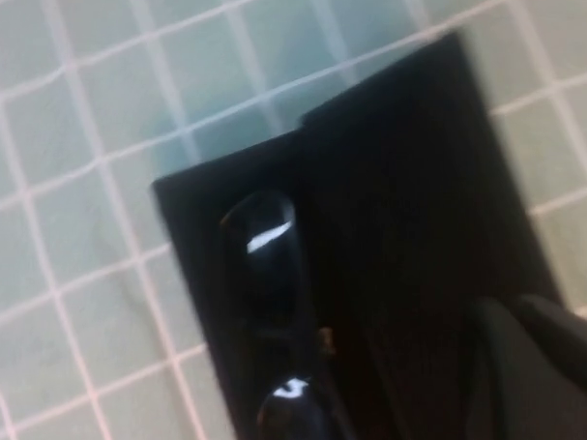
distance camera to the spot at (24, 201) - 29.8 centimetres
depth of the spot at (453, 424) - 23.1 centimetres
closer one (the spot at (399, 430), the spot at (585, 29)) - the spot at (399, 430)
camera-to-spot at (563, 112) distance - 29.5 centimetres
